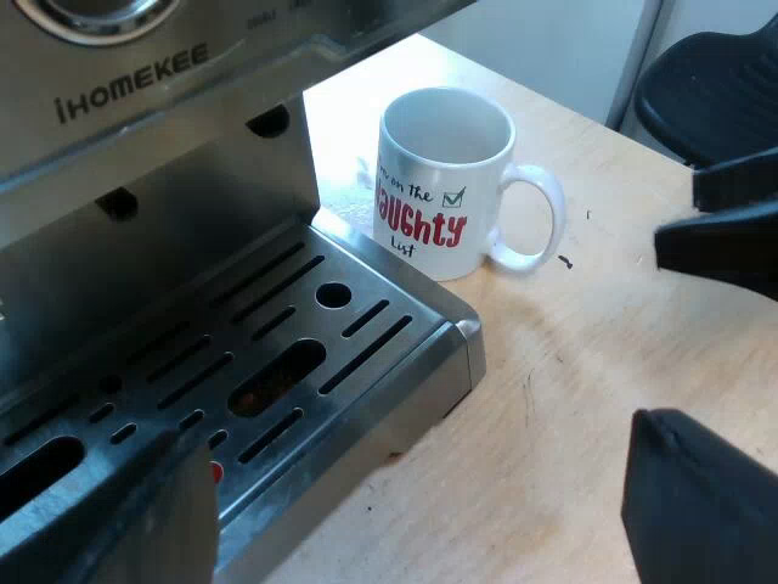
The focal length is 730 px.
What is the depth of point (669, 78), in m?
1.026
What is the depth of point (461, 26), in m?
1.441
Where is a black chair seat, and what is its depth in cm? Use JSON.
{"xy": [711, 67], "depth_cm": 104.7}
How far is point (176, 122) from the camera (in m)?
0.176
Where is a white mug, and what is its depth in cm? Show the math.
Location: (444, 181)
Edges: (373, 183), (558, 183)
Size in the image = 558 - 373 = 185 px
Physical size ≈ 11.0 cm
Depth = focal length × physical size / size in the image = 730 × 11.0 / 185 = 43.4 cm
